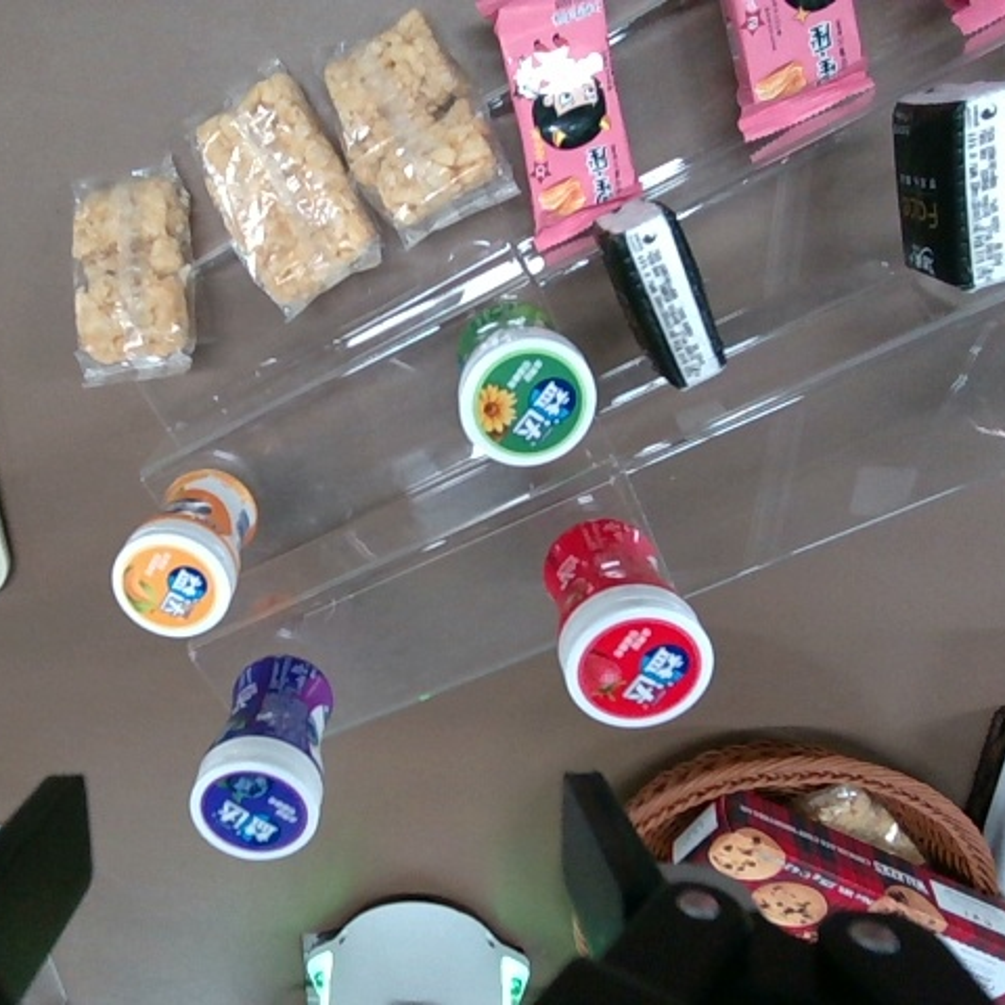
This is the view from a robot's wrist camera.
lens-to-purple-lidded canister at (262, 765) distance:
0.330 meters.
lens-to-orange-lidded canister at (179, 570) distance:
0.365 meters.
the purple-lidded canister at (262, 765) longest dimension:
0.094 meters.
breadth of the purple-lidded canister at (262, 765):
0.048 meters.
